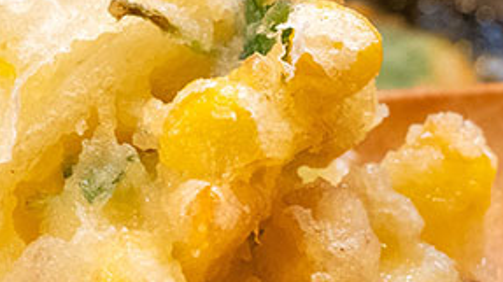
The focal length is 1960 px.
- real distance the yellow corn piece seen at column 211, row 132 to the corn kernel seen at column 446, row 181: 25 millimeters
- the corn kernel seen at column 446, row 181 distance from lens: 158 millimeters
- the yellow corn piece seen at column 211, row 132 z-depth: 143 millimeters
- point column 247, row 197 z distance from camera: 146 millimeters
